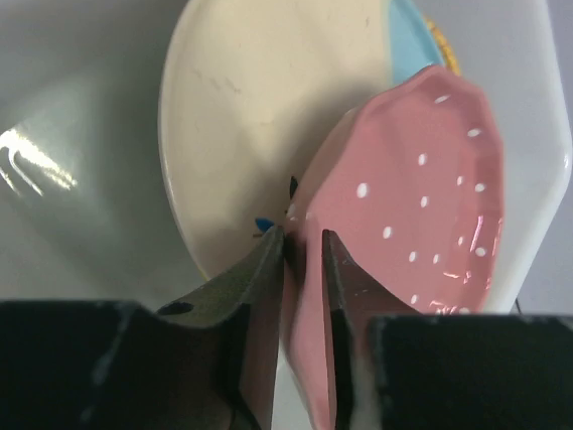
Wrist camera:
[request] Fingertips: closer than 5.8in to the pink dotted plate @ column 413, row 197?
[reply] Yes
